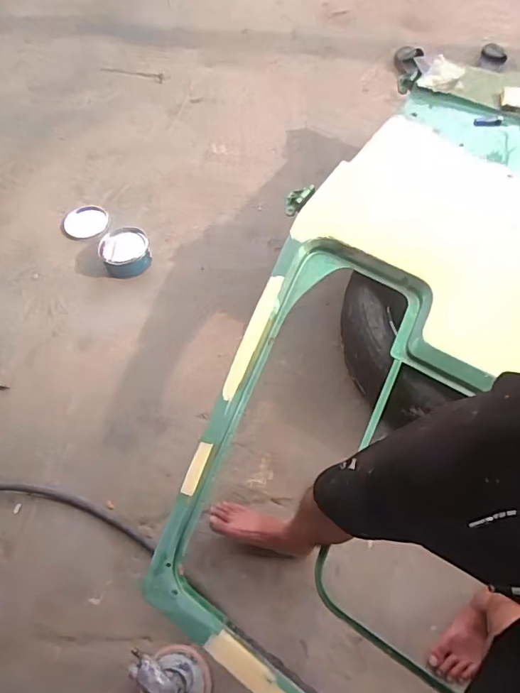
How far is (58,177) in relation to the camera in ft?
5.788

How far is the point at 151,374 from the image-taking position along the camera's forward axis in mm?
1361

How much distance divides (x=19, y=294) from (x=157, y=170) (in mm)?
649

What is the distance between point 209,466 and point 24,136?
162.7cm

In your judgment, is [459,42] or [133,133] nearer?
[133,133]

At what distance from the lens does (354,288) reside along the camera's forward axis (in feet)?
3.962

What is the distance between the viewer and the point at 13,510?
118.6 centimetres

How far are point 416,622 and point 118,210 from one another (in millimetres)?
1440

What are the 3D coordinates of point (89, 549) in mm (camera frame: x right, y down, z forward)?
(-397, 475, 1143)

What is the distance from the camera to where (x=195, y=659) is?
3.351ft

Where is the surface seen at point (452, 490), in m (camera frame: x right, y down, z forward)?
(0.194, 0.145, 0.493)

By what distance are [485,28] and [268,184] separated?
4.771ft

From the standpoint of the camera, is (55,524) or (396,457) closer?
(396,457)

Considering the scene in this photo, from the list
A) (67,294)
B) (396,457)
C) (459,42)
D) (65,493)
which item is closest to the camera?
(396,457)

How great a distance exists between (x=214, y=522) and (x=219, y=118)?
1.488 m

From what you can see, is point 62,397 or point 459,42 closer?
point 62,397

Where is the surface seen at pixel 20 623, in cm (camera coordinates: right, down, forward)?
(-51.7, 59.9, 106.0)

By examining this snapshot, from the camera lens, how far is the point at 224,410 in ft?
3.436

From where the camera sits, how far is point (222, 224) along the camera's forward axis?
5.367 feet

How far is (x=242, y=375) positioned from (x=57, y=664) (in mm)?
719

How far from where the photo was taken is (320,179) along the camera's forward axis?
171.1 cm

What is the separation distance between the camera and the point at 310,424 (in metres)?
1.285

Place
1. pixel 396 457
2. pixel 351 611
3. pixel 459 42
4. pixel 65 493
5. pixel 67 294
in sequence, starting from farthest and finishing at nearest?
pixel 459 42 → pixel 67 294 → pixel 65 493 → pixel 351 611 → pixel 396 457
